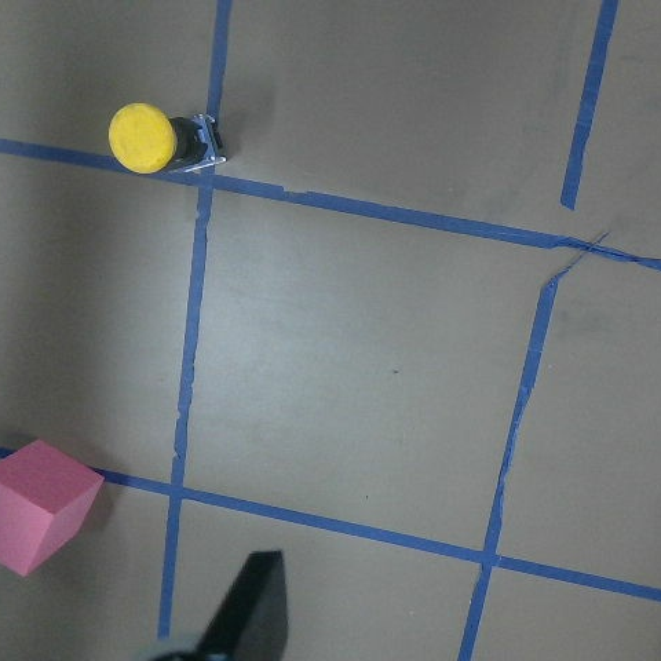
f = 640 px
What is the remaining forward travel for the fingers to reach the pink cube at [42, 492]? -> About 28.0 centimeters along the axis.
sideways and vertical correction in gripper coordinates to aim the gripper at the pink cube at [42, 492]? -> You'd move 28.8 centimeters left and 8.5 centimeters down.
